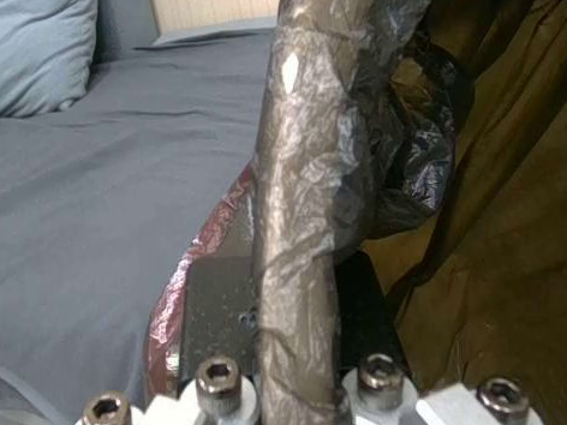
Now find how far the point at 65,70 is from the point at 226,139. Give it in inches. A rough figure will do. It comes to 17in.
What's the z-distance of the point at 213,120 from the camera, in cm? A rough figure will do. About 77cm.
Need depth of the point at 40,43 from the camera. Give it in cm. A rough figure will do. 98cm, roughly.
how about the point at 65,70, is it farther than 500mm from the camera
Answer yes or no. yes
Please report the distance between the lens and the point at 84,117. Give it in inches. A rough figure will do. The point at 84,117 sits about 35in away.
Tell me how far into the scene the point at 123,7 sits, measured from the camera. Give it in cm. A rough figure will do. Roughly 111cm.
